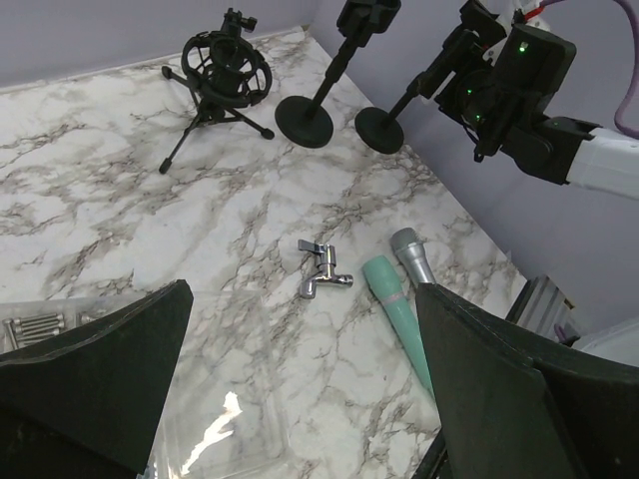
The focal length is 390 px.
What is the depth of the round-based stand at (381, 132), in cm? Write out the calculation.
Physical span ≈ 10.7 cm
Edge pixels: (358, 113), (400, 147)
Span in pixels = √((400 − 358)² + (147 − 113)²) = 54 px
Distance = focal length × physical span ÷ span in pixels = 390 × 10.7 ÷ 54 = 77.3 cm
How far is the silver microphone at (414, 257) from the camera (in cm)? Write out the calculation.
Physical span ≈ 4.0 cm
Edge pixels: (403, 265), (424, 252)
Span in pixels = √((424 − 403)² + (265 − 252)²) = 25 px
Distance = focal length × physical span ÷ span in pixels = 390 × 4.0 ÷ 25 = 62.4 cm
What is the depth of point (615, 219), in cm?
68.3
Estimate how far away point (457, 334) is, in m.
0.105
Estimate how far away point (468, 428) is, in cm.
9.8
